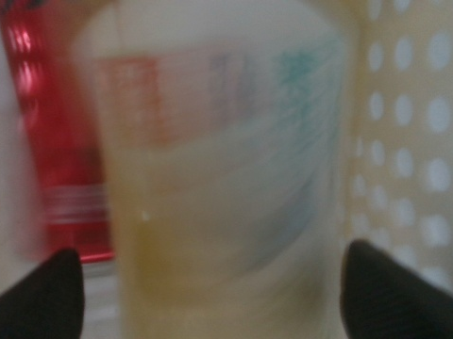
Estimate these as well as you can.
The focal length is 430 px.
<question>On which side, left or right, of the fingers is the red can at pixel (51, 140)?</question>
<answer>From what I can see, left.</answer>
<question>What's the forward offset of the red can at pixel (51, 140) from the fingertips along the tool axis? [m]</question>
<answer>Approximately 0.086 m.</answer>
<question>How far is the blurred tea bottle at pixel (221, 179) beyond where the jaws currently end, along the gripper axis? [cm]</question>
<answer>I'd say 8.3 cm.</answer>
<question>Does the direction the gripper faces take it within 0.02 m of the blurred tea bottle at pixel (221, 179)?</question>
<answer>Yep</answer>
